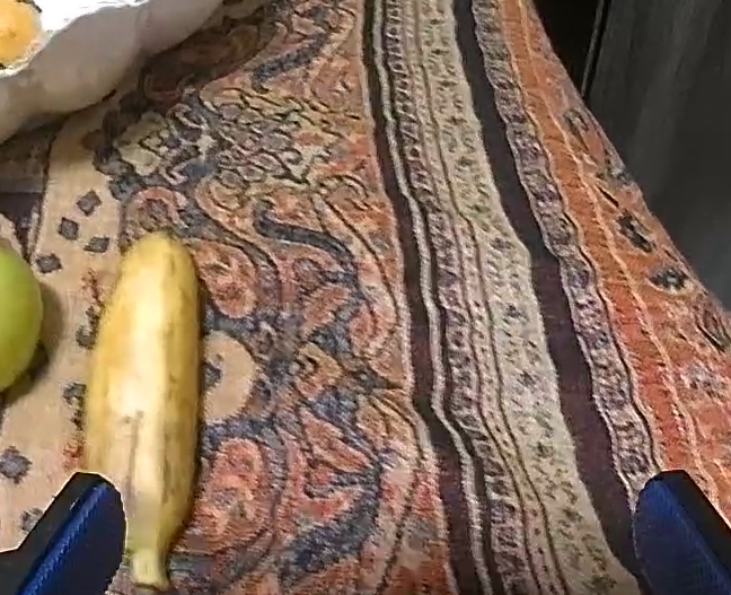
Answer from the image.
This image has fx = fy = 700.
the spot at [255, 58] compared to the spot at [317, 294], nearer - the spot at [317, 294]
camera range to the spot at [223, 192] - 23.4 cm
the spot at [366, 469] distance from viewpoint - 17.4 cm
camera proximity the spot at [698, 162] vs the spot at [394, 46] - the spot at [394, 46]
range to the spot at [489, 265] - 20.7 cm
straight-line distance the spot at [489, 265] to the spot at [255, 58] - 14.2 cm
